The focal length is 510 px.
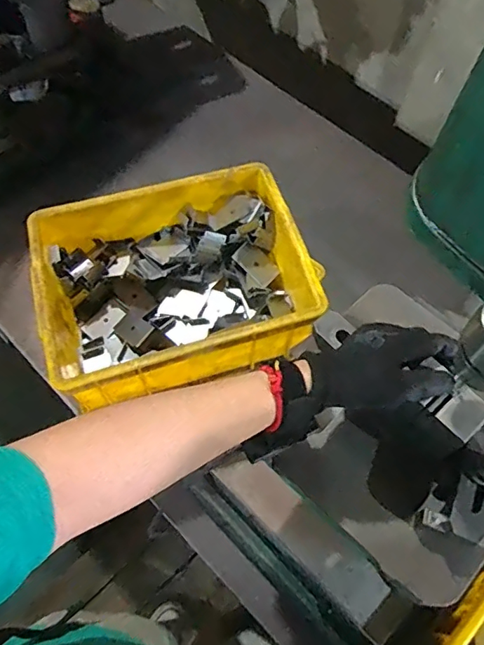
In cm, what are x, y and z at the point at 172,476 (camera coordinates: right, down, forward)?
(-5.1, 11.3, 37.6)

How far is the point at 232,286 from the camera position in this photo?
743mm

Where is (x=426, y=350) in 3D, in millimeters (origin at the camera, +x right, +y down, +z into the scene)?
(156, 24, 433)

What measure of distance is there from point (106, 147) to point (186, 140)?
0.534 feet

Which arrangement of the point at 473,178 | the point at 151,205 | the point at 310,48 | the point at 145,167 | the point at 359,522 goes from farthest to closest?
the point at 310,48 → the point at 145,167 → the point at 151,205 → the point at 359,522 → the point at 473,178

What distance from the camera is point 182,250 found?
2.428 feet

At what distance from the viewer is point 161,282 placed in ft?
2.399

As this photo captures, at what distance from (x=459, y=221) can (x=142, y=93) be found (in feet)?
3.356

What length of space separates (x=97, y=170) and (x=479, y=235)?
0.937 m

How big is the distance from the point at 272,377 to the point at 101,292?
0.416 meters

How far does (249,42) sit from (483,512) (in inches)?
58.48

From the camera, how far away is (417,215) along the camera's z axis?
0.710ft

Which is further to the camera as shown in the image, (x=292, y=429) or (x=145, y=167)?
(x=145, y=167)

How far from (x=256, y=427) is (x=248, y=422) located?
0.012m

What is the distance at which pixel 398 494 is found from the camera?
0.482 m

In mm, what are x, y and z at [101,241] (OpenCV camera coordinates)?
(-196, -112, 718)

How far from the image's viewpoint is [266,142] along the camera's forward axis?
1.057 meters

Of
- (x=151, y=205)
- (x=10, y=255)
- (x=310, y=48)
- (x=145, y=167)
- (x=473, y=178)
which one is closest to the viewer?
(x=473, y=178)

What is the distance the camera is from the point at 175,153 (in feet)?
3.445

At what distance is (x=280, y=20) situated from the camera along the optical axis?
1.443 metres

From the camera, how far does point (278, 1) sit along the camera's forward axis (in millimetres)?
1410

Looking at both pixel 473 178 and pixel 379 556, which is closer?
pixel 473 178
